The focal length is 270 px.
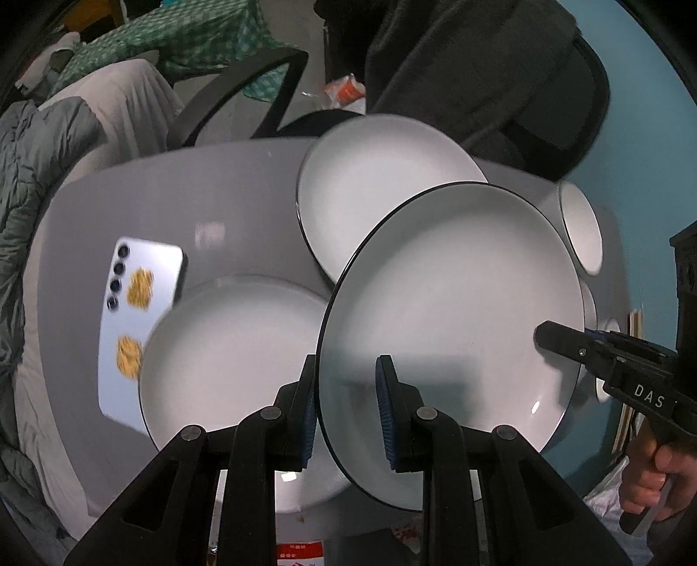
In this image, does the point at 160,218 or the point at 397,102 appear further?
the point at 397,102

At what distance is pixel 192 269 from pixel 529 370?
0.236 meters

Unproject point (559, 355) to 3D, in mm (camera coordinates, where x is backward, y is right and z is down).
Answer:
(-132, 139, 41)

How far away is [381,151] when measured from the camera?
182mm

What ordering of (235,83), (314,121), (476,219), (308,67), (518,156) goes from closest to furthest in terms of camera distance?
(476,219) < (235,83) < (518,156) < (314,121) < (308,67)

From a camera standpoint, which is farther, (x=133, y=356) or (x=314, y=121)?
(x=314, y=121)

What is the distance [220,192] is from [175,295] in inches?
3.18

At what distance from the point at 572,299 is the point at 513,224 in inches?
2.63

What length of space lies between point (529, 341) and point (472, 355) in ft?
0.151

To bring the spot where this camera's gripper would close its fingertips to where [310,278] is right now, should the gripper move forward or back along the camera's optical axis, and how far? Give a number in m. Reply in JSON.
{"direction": "forward", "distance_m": 0.051}

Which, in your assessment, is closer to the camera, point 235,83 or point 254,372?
point 254,372

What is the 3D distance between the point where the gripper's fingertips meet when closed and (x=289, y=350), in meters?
0.049

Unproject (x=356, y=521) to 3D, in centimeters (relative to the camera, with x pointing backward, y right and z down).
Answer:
(-16.9, 0.8, 19.7)

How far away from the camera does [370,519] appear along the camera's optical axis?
172mm

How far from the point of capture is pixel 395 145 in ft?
0.600

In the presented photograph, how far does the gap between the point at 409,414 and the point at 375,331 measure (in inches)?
2.00

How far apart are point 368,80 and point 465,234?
0.376m

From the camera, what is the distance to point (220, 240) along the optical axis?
0.556 feet

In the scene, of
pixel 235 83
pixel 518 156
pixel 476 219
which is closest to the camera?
pixel 476 219

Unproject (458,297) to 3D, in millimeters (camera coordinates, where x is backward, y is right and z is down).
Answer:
(-136, 59, 3)

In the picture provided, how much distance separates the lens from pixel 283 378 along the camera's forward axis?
16.4 cm

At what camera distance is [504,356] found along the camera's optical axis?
0.142 metres

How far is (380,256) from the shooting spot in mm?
118

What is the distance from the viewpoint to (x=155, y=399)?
0.420 feet

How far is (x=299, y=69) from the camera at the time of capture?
0.318 meters

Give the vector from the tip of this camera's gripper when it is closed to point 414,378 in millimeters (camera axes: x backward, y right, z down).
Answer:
(0, 34, 9)

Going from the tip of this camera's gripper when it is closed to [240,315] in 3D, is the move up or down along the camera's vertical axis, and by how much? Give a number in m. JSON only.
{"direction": "up", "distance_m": 0.022}
